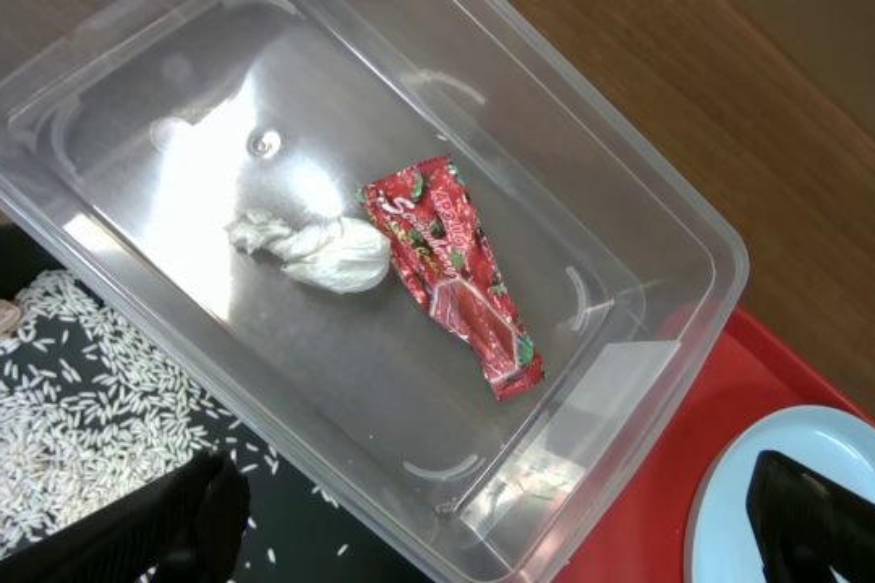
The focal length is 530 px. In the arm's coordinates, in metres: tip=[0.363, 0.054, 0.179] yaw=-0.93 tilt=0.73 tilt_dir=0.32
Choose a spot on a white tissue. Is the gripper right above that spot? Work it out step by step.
White tissue: pixel (332, 253)
Going straight down, the gripper lands at: (396, 438)
Error right in the picture ≈ -0.037 m
Error up in the picture ≈ 0.085 m
Picture right, in the arm's axes = (cos(yaw), sin(yaw)) = (cos(-0.93), sin(-0.93)) = (0.598, -0.802)
Picture up, in the arm's axes = (-sin(yaw), cos(yaw)) = (0.802, 0.598)
Move = error right × picture right + error up × picture up = -0.037 × (0.598, -0.802) + 0.085 × (0.802, 0.598) = (0.046, 0.081) m
Target = tip + move = (0.363, 0.054) + (0.046, 0.081) = (0.409, 0.135) m
Length of the move = √(0.046² + 0.081²) = 0.093 m
Lined up (within 0.02 m)? 0.093 ≥ 0.02, so no
